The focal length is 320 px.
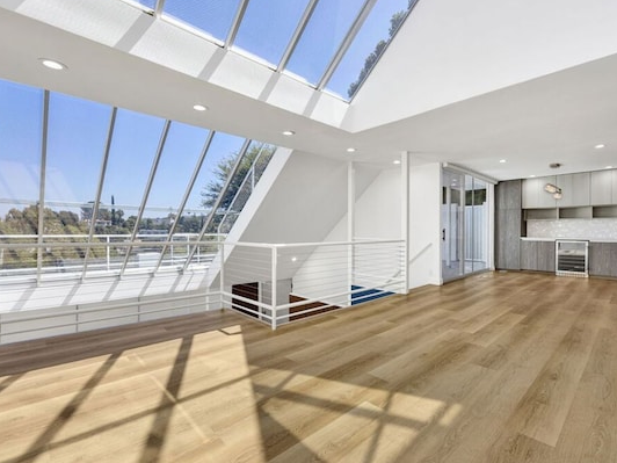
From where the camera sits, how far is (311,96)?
3935 millimetres

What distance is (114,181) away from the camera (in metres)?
4.90

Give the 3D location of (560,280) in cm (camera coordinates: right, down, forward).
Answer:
(529, 102, 651)

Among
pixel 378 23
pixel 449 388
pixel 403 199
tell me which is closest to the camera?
pixel 449 388

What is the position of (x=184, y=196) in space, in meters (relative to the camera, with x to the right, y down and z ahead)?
(-2.06, -0.58, 5.59)

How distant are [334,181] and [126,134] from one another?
401 centimetres

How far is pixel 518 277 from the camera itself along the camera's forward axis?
6.79 m

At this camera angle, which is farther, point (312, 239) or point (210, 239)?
point (312, 239)

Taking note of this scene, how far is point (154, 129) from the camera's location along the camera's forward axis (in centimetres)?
456

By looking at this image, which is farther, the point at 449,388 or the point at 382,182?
the point at 382,182

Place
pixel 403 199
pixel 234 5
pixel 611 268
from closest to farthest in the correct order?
1. pixel 234 5
2. pixel 403 199
3. pixel 611 268

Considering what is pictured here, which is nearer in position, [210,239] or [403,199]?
[403,199]

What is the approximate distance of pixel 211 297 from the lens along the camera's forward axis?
23.1ft

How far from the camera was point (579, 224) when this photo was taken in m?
7.26

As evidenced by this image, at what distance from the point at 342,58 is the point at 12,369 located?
426 cm

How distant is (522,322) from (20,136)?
6.28 meters

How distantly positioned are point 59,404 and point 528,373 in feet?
10.3

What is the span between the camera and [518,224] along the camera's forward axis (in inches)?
307

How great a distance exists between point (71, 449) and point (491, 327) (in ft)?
11.7

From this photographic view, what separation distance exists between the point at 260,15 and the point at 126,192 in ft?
11.1

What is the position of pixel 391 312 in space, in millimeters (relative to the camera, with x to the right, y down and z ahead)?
(1066, 1033, 4059)

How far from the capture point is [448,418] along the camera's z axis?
1759 mm

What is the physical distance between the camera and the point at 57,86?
3.17 m
